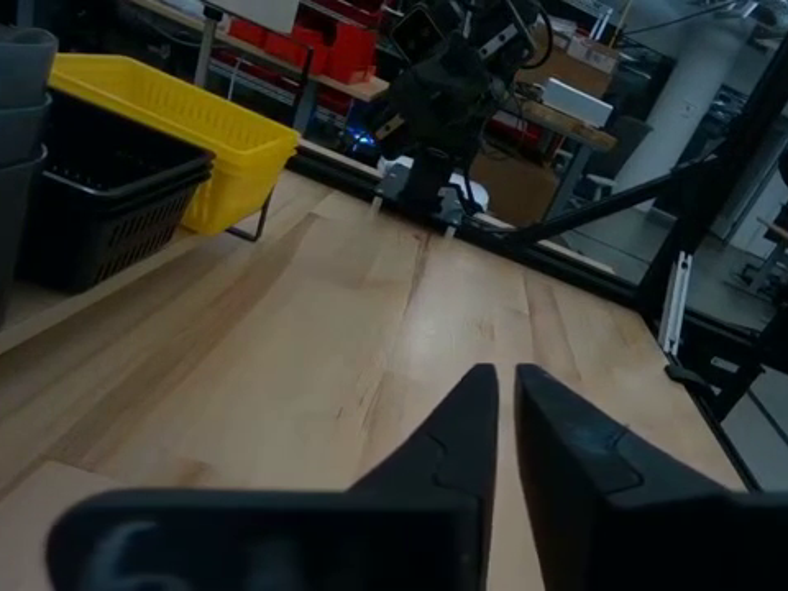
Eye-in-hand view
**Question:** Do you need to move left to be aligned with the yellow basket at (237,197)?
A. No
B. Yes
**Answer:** B. Yes

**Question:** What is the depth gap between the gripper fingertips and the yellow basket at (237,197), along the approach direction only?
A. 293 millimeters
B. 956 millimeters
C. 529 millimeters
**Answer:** A. 293 millimeters

